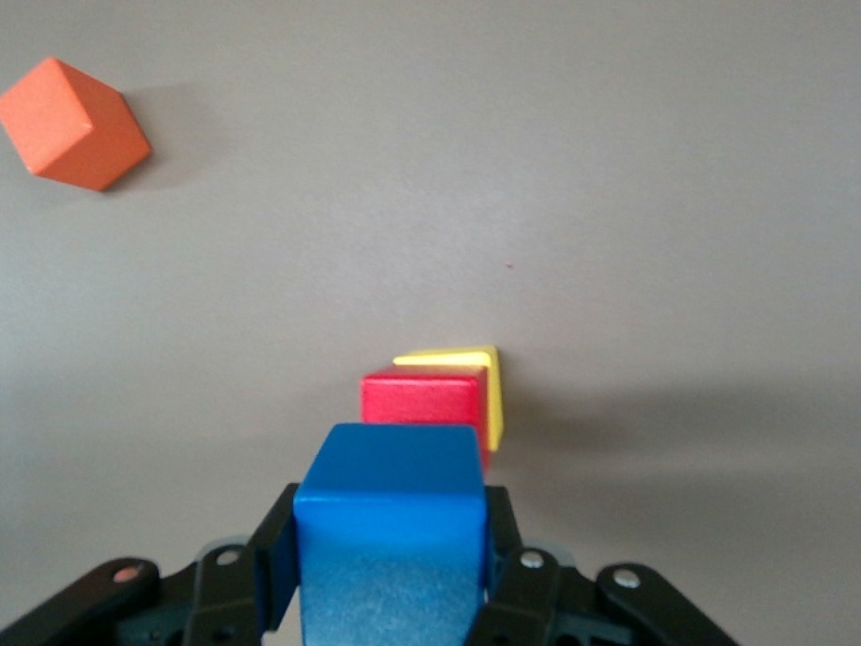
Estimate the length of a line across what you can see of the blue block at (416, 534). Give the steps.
Actual size ≈ 4.8 cm
Edge pixels: (297, 534), (484, 534)
Size in pixels = 484 - 297 = 187 px
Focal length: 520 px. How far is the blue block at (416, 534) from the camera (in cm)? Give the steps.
Distance = focal length × actual size / size in pixels = 520 × 4.8 / 187 = 13.3 cm
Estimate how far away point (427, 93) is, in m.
0.306
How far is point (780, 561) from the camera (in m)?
0.281
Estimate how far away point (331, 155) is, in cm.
31.7
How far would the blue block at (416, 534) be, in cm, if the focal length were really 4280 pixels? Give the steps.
Distance = focal length × actual size / size in pixels = 4280 × 4.8 / 187 = 109.9 cm
